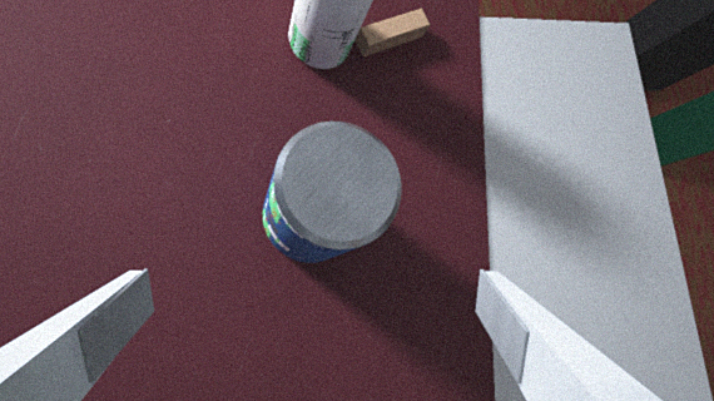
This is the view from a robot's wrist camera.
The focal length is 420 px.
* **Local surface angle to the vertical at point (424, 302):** 90°
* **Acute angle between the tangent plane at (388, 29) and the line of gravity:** 89°
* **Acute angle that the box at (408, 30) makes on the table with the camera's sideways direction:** 27°
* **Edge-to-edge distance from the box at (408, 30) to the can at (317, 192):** 11.5 centimeters
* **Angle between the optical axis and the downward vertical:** 20°
